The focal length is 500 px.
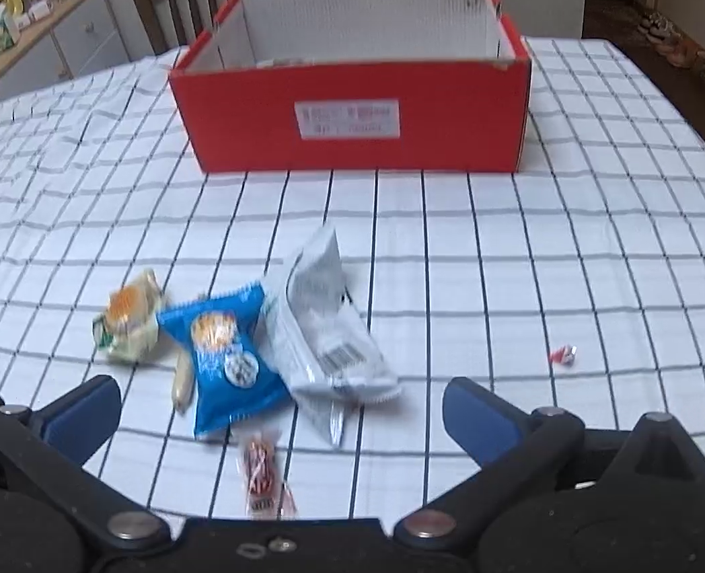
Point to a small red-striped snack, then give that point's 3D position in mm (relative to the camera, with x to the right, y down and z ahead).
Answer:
(262,471), at (-46, 99, 251)

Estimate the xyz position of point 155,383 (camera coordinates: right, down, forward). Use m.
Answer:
(-0.126, 0.064, 0.303)

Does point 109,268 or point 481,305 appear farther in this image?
point 109,268

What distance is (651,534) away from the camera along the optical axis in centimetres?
5.1

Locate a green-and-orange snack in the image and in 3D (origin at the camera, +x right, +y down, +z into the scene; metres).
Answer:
[128,323], at (-0.142, 0.025, 0.297)

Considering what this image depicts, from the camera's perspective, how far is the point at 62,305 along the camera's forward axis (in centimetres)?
35.2

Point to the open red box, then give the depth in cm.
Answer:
[352, 121], 37.3 cm

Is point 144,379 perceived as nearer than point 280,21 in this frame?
Yes

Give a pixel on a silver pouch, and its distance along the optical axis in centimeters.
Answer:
[329, 336], 28.4 centimeters

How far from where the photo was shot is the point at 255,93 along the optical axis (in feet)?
1.17

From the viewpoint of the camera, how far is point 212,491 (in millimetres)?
256

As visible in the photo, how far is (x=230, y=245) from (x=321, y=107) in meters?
0.13

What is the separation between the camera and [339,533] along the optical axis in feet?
0.18

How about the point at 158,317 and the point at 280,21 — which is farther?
the point at 280,21

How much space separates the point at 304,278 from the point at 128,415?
0.14 metres

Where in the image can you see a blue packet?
(227, 364)

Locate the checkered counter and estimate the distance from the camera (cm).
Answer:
(597, 276), 32.6 cm

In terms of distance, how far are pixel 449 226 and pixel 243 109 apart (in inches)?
7.25

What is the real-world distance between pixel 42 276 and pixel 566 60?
2.000 ft

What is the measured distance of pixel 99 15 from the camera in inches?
40.46

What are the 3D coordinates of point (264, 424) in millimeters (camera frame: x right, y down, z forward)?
(-50, 81, 281)

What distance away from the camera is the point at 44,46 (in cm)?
81.9

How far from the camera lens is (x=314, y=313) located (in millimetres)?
299
